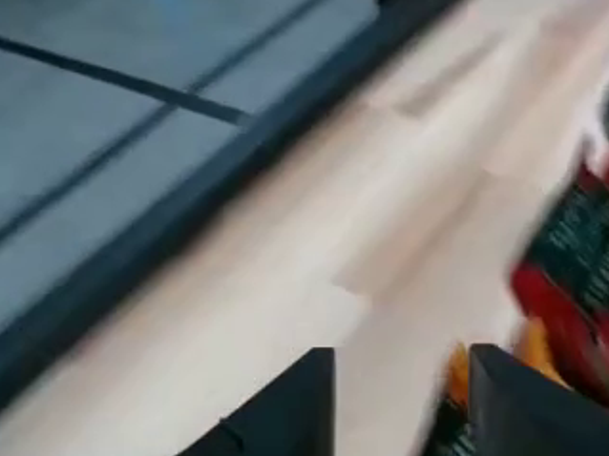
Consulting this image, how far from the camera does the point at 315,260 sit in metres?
0.268

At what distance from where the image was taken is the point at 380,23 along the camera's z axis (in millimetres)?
389

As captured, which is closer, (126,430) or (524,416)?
(524,416)

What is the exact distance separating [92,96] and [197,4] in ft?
2.239

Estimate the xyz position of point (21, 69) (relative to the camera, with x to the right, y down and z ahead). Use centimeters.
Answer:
(-104.5, -58.5, 242.0)

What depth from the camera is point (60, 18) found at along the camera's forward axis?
2724mm

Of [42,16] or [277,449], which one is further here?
[42,16]

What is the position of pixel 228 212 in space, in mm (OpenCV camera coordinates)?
(-36, -7, 301)

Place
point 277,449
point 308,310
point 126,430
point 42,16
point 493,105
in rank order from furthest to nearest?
point 42,16 > point 493,105 > point 308,310 > point 126,430 > point 277,449

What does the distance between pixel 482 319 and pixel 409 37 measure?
22.1 centimetres

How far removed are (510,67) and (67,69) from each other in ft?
7.500

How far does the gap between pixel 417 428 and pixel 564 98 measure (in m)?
0.205

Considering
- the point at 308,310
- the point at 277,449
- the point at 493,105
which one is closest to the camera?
the point at 277,449

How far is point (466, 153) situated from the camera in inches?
11.87

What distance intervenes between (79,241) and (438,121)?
144.6cm

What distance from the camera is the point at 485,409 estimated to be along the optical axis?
9.0 cm

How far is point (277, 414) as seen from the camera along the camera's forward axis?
77 millimetres

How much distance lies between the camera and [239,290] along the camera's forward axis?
10.33 inches

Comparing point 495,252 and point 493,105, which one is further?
point 493,105

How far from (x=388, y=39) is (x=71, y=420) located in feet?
0.890

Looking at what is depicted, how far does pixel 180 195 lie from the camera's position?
292mm

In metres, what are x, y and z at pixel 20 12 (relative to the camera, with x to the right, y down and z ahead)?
(-1.228, -0.932, 2.840)

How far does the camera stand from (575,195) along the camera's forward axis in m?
0.166
